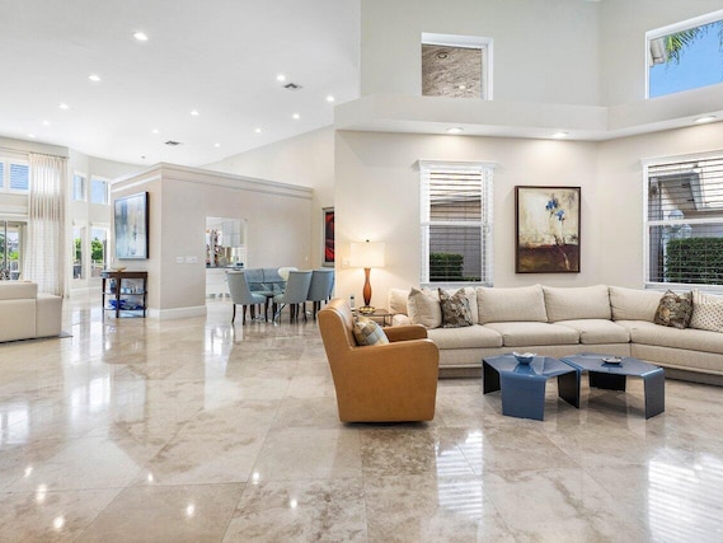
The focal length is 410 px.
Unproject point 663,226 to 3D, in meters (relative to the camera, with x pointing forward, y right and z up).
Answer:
(5.12, 3.88, 0.57)

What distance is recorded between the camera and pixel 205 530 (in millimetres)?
1861

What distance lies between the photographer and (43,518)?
1968mm

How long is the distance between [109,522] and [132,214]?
805cm

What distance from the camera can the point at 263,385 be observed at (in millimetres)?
4002

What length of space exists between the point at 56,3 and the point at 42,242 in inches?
323

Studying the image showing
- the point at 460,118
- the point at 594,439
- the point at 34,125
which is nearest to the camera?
the point at 594,439

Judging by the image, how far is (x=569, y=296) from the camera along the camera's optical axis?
4.91 metres

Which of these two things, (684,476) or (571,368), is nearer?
(684,476)

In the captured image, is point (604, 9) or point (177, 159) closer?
point (604, 9)

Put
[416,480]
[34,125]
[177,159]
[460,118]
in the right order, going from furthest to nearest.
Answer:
[177,159], [34,125], [460,118], [416,480]

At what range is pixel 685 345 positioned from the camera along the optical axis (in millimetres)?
3992

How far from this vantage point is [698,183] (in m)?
4.90

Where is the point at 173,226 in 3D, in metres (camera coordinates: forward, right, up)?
(8.25, -3.75, 0.89)

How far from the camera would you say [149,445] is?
8.93 ft

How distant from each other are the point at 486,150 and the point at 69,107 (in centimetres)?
874

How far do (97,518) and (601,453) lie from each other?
2.85m

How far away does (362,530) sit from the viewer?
6.04ft

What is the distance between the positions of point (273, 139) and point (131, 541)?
421 inches

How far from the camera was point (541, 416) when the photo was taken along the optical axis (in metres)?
3.10

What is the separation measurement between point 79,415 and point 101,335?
3.72m

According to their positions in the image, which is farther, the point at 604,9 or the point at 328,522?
the point at 604,9

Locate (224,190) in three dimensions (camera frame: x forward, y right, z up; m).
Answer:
(9.07, -3.02, 1.79)
